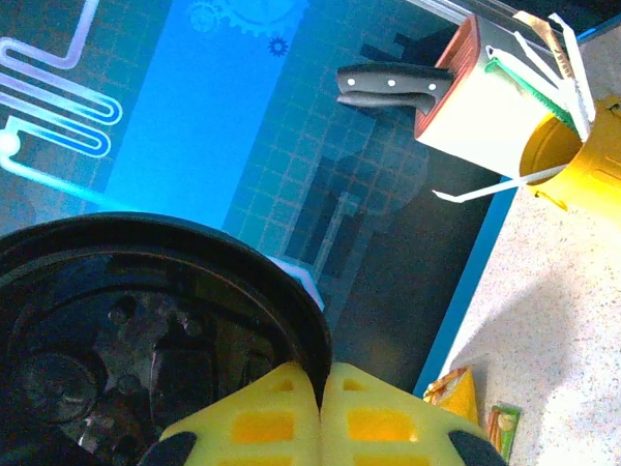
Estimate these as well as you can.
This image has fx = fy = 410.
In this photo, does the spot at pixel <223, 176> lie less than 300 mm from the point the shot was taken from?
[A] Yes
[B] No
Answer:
[B] No
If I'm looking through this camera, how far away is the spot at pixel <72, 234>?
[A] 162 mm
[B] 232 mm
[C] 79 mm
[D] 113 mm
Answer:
[C] 79 mm
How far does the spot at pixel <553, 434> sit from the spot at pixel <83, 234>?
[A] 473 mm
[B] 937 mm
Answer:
[A] 473 mm
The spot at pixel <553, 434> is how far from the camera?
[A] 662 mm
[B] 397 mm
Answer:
[B] 397 mm
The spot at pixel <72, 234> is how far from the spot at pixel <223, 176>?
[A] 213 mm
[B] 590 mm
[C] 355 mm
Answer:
[B] 590 mm
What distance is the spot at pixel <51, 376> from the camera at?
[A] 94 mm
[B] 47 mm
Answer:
[A] 94 mm
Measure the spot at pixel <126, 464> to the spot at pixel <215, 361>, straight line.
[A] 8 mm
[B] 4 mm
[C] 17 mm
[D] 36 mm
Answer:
[D] 36 mm
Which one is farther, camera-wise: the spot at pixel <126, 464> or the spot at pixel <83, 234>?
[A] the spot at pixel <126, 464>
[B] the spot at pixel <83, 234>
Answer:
[A] the spot at pixel <126, 464>
